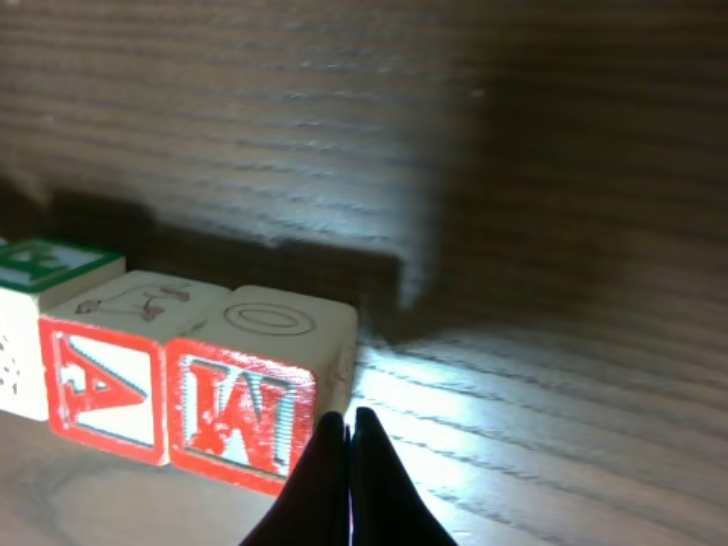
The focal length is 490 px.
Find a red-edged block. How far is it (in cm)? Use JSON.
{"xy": [241, 395], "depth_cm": 8.9}
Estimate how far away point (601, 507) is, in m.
0.11
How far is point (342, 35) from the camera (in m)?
0.10
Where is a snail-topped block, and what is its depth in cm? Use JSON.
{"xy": [106, 331], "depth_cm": 9.4}
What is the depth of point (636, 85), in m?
0.09
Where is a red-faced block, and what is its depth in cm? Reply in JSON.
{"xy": [261, 361], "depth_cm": 8.6}
